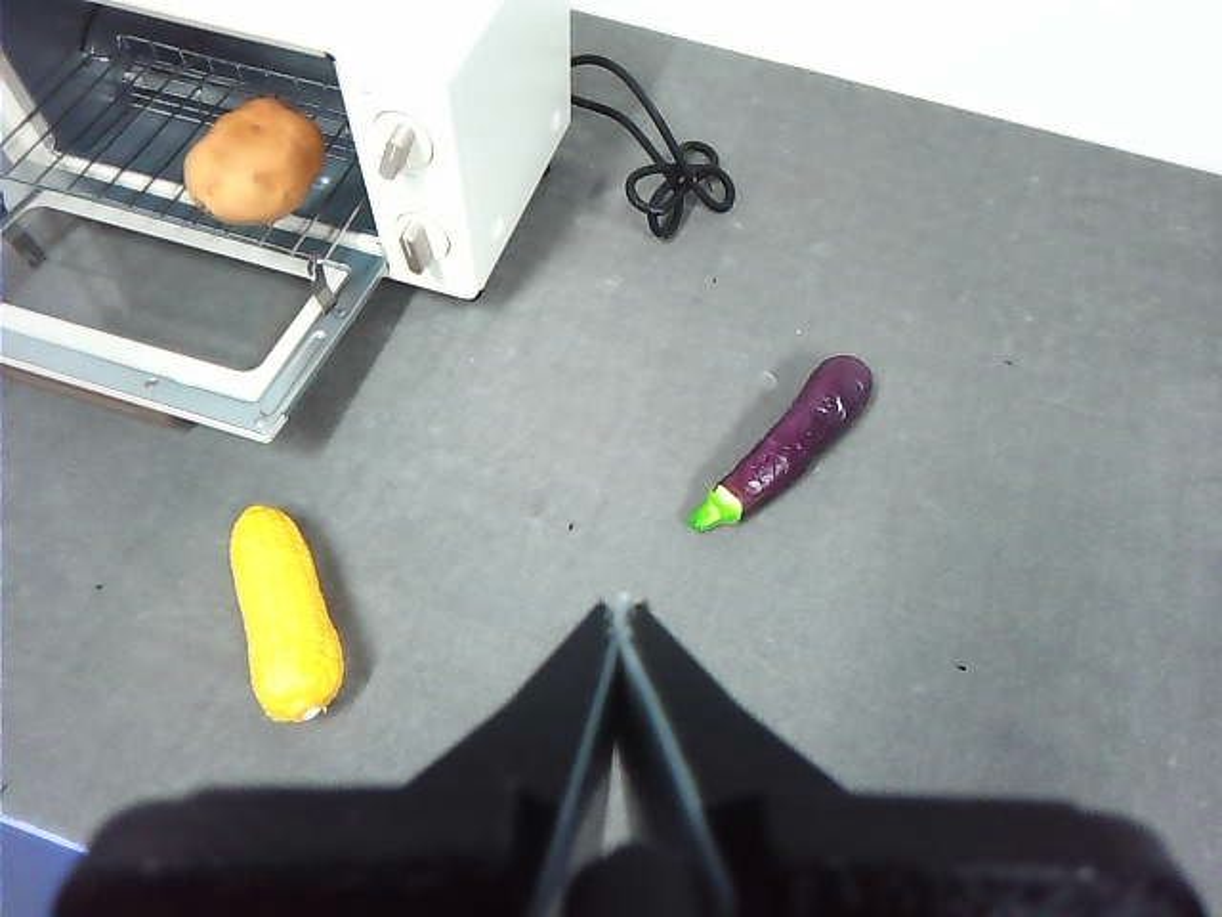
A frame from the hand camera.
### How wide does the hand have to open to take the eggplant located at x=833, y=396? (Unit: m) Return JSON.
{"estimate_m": 0.032}

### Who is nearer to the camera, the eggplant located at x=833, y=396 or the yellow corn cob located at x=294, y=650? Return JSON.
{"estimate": "yellow corn cob"}

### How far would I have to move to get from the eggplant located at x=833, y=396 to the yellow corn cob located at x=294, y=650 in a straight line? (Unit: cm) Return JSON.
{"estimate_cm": 35.3}

